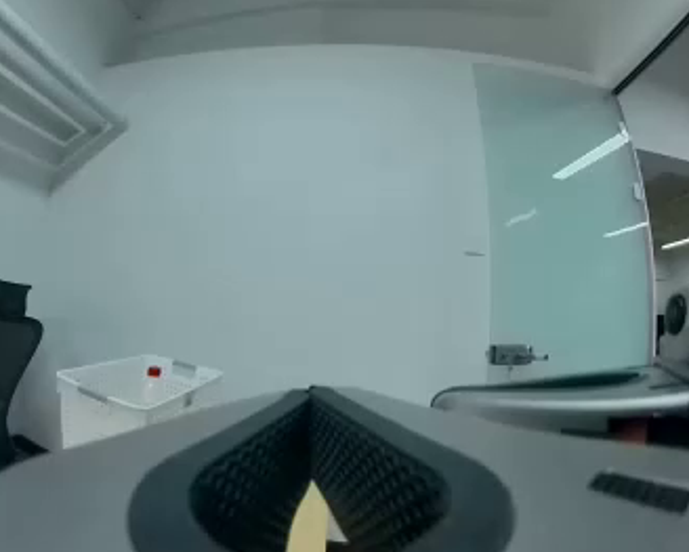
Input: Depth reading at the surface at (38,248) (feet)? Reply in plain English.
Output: 4.4 feet.
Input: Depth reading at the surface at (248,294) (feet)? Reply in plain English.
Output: 4.4 feet.
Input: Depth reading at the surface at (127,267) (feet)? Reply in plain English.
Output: 4.4 feet.
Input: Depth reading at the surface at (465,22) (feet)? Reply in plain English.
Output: 5.3 feet.
